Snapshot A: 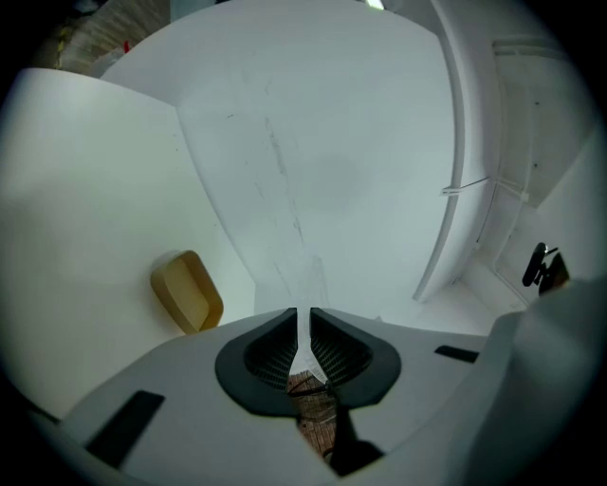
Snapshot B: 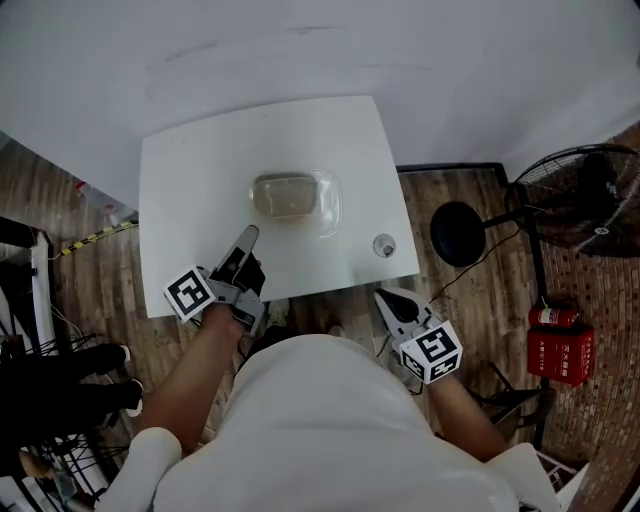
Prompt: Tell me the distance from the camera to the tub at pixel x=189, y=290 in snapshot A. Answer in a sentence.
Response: It's 9.8 in away.

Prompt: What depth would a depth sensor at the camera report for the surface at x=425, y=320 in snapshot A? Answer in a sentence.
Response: It's 50.3 in away.

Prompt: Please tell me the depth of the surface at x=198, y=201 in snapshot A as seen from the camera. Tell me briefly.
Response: 14.7 in or so.

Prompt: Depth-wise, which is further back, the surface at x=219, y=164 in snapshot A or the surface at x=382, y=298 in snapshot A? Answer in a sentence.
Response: The surface at x=382, y=298 in snapshot A is farther.

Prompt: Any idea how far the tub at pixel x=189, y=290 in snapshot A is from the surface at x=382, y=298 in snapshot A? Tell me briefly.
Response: About 52.6 in apart.

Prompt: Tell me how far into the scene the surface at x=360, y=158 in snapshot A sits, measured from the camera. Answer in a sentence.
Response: It's roughly 19.3 in from the lens.

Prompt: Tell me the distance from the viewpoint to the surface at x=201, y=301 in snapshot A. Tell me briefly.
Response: 10.7 in, roughly.

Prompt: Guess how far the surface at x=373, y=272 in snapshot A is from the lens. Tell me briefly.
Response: Roughly 34.4 in from the viewpoint.

